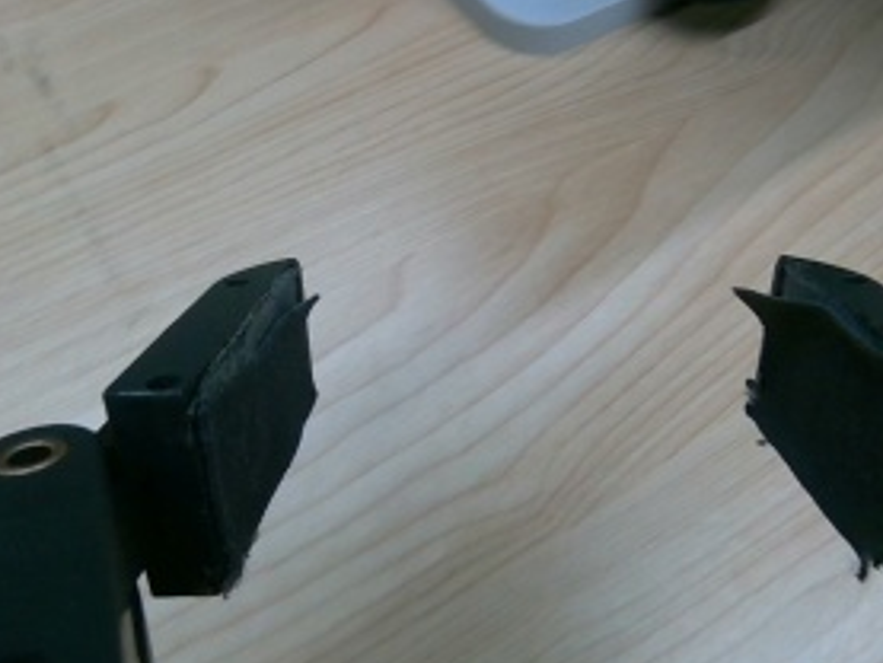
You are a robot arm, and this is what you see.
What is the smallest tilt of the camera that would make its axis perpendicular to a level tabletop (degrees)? 28 deg
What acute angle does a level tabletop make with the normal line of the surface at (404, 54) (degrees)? 90 deg
